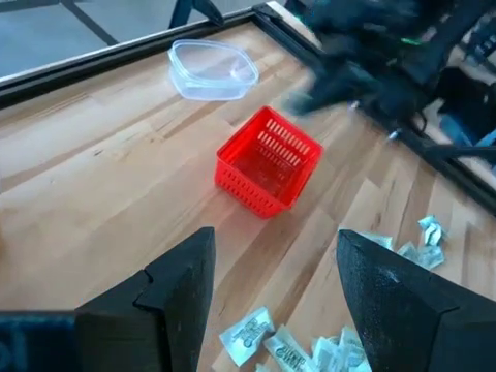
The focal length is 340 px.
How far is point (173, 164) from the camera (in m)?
0.431
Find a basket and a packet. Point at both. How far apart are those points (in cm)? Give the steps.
Basket: at (270, 155), depth ≈ 52.2 cm
Packet: at (242, 337), depth ≈ 34.2 cm
Offset in the image plane ≈ 20.8 cm
Depth offset = 52.2 − 34.2 = 18.0 cm
Distance = √(offset in the image plane² + depth offset²) = √(20.8² + 18.0²) = 27.5 cm
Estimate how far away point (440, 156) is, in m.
0.718
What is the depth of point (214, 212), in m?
0.416
